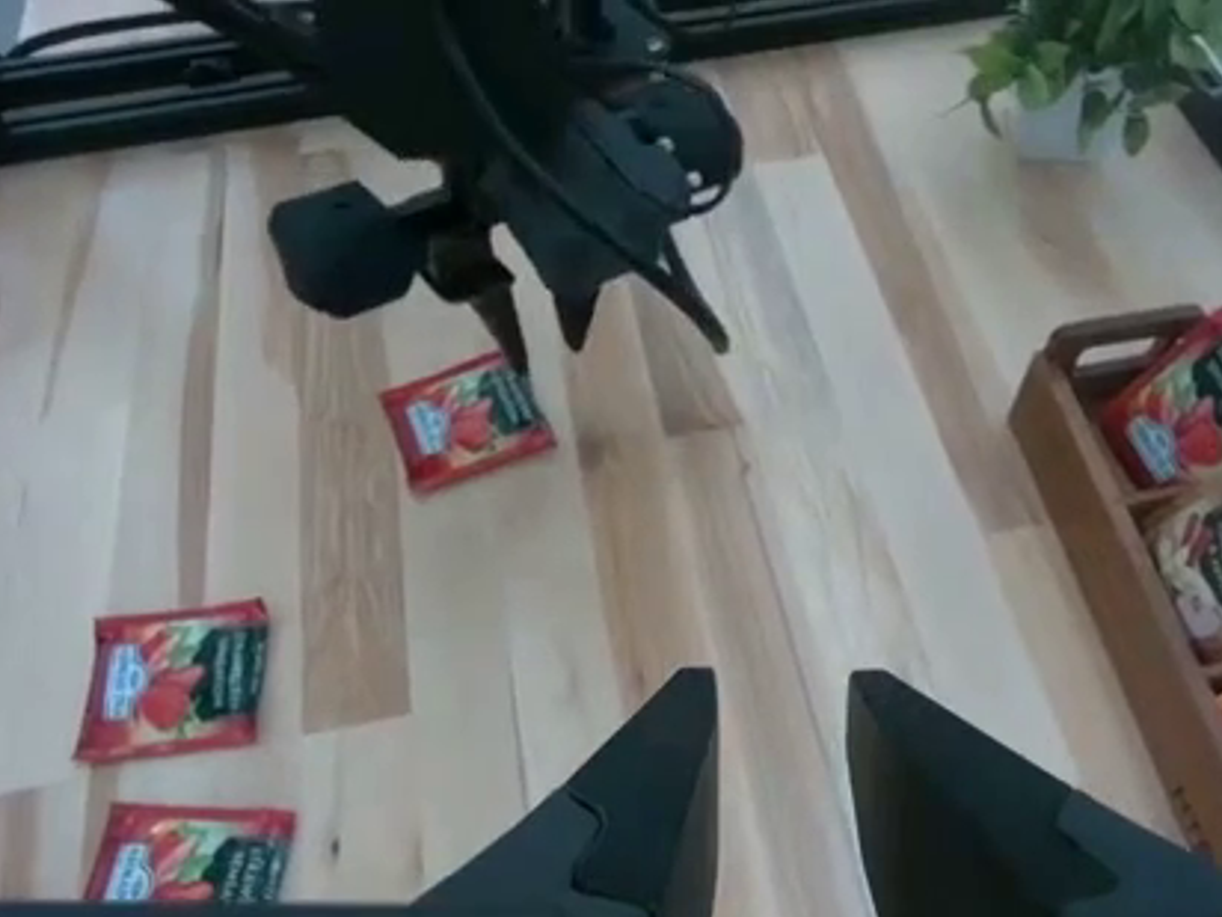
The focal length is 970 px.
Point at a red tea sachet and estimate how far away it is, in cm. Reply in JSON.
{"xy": [176, 681], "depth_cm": 40.8}
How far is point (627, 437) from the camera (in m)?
0.474
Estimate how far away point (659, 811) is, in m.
0.071
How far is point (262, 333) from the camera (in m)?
0.510
